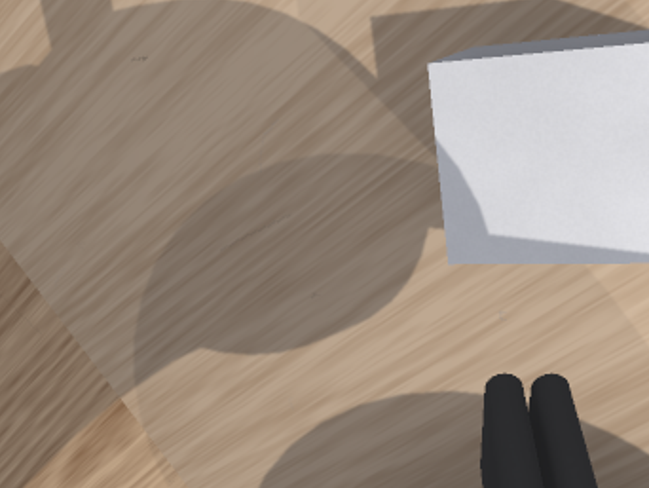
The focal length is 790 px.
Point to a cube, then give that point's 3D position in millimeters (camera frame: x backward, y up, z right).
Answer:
(549, 150), at (-163, 20, 48)

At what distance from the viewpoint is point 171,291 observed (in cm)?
27.2

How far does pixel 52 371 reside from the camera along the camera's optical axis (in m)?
0.305

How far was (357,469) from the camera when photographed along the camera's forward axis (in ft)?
0.868

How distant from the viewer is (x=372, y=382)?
252 mm

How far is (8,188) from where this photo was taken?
0.937 feet

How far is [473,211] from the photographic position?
6.84 inches

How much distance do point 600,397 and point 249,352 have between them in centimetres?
11.3

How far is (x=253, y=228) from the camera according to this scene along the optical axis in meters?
0.252

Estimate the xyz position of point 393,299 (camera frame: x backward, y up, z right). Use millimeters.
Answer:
(-240, -17, 21)

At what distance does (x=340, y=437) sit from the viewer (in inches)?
10.37

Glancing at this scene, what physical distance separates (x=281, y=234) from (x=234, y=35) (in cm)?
6.2

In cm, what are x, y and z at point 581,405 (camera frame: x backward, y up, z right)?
(-22.7, -4.7, 7.5)

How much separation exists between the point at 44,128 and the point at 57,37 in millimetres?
32
